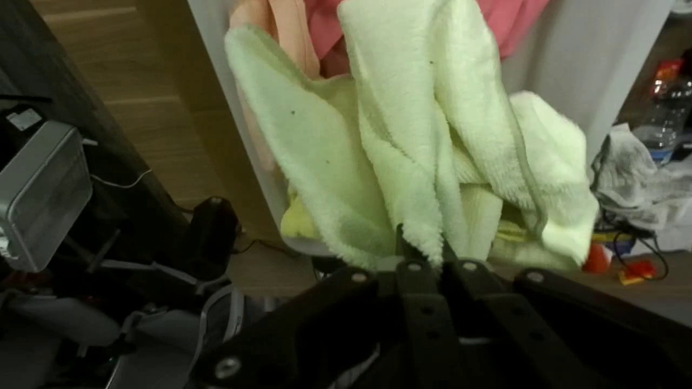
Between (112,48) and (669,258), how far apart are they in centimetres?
128.1

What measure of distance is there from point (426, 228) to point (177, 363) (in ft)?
8.214

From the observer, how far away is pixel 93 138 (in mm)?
1795

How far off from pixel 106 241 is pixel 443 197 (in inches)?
107.44

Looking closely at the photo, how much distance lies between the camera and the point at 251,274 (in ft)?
3.945

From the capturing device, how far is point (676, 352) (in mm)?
90

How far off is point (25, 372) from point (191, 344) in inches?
35.34

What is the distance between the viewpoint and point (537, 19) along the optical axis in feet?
1.034

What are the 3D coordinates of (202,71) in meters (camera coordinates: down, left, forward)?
(-0.119, 0.137, 0.375)

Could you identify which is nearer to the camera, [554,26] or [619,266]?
[554,26]

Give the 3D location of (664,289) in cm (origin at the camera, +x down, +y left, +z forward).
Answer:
(25.5, -86.2, 108.3)

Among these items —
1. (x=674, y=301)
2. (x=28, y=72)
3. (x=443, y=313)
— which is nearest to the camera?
(x=443, y=313)

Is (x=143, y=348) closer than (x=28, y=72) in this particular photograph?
No

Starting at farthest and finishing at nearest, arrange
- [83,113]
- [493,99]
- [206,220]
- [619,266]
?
[83,113] → [619,266] → [206,220] → [493,99]

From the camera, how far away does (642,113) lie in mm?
653

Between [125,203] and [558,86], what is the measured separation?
2.291m

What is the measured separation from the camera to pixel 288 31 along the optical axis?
248 mm

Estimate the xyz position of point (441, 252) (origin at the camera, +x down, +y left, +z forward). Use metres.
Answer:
(0.020, -0.033, 0.141)

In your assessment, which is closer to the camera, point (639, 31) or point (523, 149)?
point (523, 149)

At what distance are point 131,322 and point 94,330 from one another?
17.2 centimetres

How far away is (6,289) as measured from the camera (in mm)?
2042

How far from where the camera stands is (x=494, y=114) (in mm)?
159

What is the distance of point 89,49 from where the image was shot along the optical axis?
659mm
